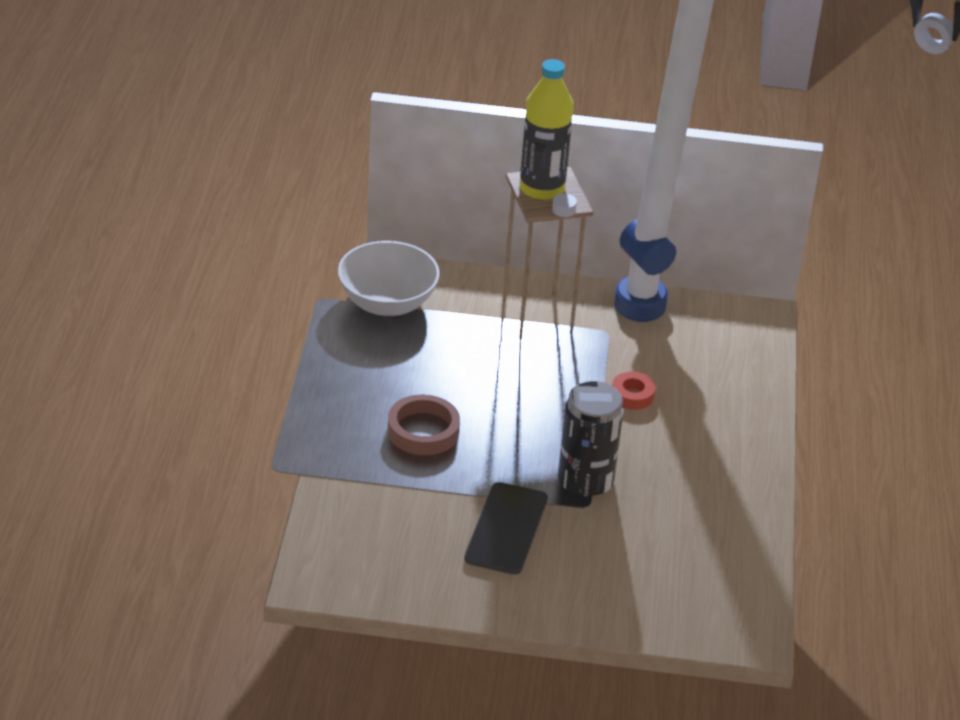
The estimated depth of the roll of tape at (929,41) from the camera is 3.3 meters.
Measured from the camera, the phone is 2.9 meters away.
